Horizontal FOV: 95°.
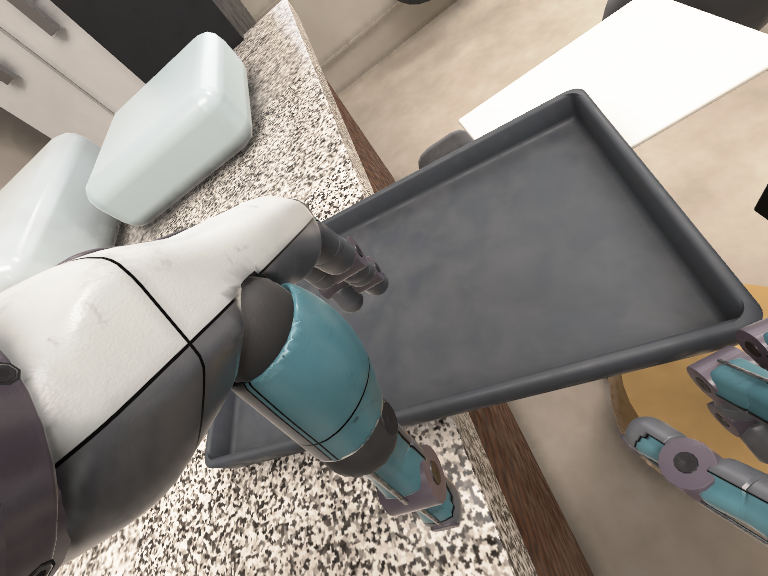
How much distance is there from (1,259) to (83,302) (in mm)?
1015

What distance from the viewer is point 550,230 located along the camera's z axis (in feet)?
1.205

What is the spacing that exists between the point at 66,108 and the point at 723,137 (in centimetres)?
243.6

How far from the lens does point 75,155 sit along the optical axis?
101.2cm

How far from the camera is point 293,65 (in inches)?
37.85

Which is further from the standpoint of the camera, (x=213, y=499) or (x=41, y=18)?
(x=41, y=18)

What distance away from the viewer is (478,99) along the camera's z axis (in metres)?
1.889

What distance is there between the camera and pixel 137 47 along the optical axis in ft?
4.074

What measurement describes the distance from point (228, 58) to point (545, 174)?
946 millimetres

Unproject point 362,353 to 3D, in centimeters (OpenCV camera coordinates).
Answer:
(-0.7, 2.1, 11.3)

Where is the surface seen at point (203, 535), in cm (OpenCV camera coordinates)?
(-22.4, 30.7, 43.4)

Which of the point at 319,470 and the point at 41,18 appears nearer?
the point at 319,470

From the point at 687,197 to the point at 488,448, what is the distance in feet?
3.843

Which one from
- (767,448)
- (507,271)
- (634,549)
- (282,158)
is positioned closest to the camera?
(767,448)

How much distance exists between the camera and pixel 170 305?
0.074 meters

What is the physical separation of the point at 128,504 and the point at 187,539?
1.684 ft

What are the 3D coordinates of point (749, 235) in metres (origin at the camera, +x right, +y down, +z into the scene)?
(1.092, -0.157, 1.046)

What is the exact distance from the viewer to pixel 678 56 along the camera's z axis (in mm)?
394

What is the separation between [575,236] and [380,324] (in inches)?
9.08

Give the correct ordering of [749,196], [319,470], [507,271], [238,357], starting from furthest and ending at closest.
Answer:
[749,196]
[319,470]
[507,271]
[238,357]

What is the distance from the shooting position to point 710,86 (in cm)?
36.2

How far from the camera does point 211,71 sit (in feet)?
2.678
